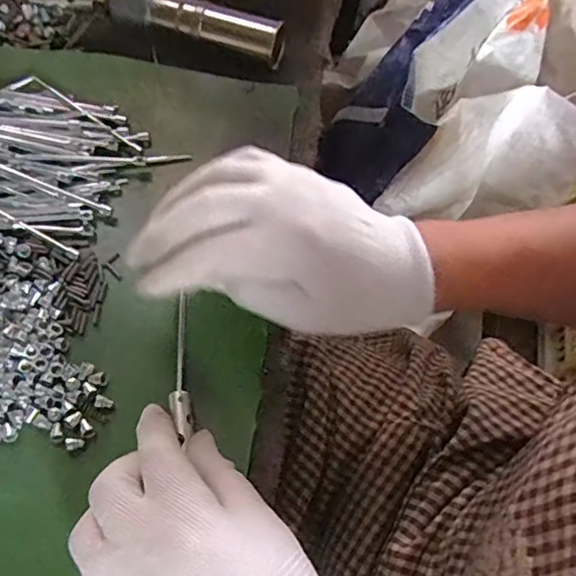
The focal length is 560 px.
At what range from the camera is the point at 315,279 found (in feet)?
0.866

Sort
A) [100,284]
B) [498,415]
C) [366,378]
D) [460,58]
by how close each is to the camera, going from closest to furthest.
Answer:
1. [100,284]
2. [498,415]
3. [366,378]
4. [460,58]

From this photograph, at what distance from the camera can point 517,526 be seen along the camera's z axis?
0.837ft

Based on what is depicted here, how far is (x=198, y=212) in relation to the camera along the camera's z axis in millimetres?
266

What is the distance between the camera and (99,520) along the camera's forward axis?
231 mm

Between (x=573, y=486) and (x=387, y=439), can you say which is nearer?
(x=573, y=486)

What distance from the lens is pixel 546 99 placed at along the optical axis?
59.3 cm

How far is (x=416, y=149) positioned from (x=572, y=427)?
0.273 meters

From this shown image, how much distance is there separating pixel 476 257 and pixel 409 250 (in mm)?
39

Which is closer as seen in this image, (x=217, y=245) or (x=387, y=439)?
(x=217, y=245)

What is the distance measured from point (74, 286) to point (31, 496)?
0.121m

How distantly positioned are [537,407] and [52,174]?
357mm

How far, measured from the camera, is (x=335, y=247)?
0.257 meters

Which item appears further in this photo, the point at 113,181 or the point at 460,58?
the point at 460,58

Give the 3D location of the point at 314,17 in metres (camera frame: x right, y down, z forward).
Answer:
(0.017, -0.190, 0.432)

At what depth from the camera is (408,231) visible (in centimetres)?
28.9

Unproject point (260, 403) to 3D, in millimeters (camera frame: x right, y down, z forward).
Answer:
(-16, 66, 308)

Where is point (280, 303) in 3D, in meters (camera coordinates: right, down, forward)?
(-0.004, 0.009, 0.269)

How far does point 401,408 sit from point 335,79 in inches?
14.29

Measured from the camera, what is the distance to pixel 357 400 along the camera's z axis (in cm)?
43.6

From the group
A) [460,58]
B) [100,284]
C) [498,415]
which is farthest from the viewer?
[460,58]

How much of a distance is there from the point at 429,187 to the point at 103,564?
43.8 centimetres

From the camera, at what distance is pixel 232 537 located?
219 millimetres
